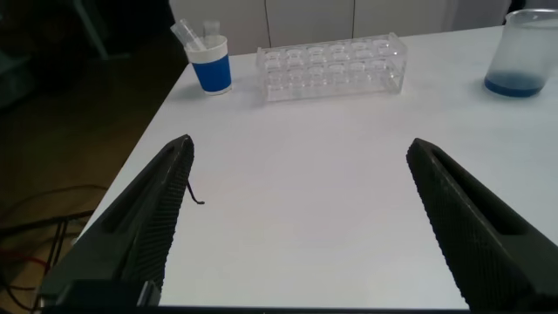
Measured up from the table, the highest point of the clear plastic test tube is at five inches.
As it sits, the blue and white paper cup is three inches tall.
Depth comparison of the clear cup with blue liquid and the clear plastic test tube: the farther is the clear plastic test tube.
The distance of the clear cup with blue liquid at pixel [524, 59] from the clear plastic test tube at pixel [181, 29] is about twenty-one inches.
